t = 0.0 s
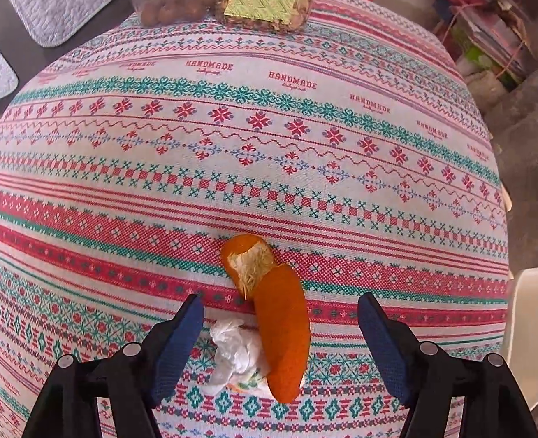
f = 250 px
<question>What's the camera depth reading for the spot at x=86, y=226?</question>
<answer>14.1 centimetres.</answer>
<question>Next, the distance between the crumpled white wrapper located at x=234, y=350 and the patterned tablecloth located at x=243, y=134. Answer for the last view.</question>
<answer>13.7 centimetres.</answer>
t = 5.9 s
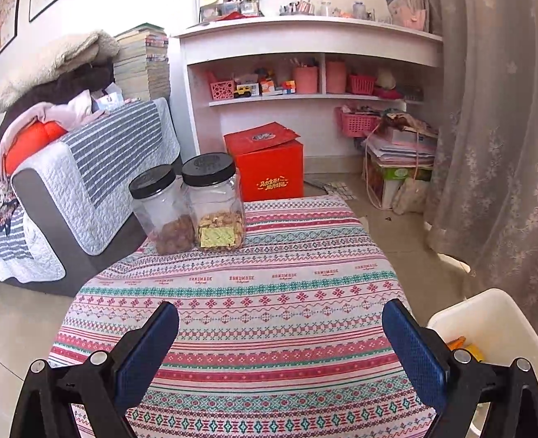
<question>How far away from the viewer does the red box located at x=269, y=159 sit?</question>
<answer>89.5 centimetres.</answer>
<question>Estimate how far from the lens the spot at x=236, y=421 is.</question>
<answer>22.1 centimetres.</answer>
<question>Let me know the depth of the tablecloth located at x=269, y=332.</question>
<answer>32.6 centimetres.</answer>
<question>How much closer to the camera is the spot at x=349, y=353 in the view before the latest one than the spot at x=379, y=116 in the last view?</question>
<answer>83.1 centimetres.</answer>
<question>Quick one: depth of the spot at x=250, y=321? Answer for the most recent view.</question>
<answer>34.3 centimetres.</answer>
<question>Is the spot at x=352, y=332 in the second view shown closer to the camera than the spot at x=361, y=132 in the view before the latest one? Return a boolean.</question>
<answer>False</answer>
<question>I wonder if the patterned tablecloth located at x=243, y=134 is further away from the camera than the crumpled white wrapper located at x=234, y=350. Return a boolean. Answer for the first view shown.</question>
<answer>True</answer>
